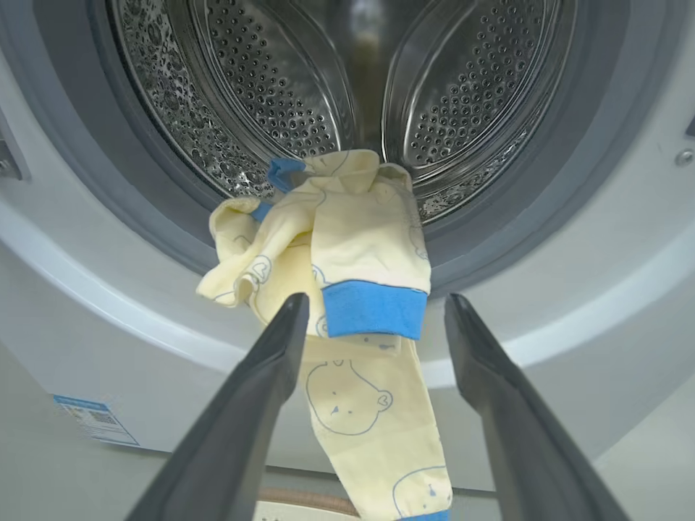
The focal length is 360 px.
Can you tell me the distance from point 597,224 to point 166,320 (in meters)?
0.315

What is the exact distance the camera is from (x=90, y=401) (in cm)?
36.8

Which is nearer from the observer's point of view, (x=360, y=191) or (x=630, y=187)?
(x=630, y=187)

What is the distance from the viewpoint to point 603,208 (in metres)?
0.187

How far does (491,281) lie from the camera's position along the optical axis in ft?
0.761

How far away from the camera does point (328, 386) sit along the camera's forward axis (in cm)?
27.7

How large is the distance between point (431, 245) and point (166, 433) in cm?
35.7

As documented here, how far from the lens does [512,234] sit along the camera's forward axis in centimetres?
20.3

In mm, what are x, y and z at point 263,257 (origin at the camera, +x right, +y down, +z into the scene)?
(-53, -2, 231)

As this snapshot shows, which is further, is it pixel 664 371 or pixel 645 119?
pixel 664 371

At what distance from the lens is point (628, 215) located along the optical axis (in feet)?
0.608

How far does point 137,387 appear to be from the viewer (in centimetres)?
33.5

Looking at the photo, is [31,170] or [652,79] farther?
[31,170]

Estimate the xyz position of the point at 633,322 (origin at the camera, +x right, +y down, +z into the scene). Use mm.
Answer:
(185, 41, 209)

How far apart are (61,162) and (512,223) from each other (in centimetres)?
27.0

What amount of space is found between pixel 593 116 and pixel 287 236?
0.616 feet

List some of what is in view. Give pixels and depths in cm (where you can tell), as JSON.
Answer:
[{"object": "clothes", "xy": [349, 239], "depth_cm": 23.7}, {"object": "blue-white sticker", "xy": [96, 420], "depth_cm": 40.0}, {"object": "grey gasket", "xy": [146, 181], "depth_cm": 23.9}, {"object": "drum", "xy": [262, 95]}]

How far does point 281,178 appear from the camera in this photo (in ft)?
1.043
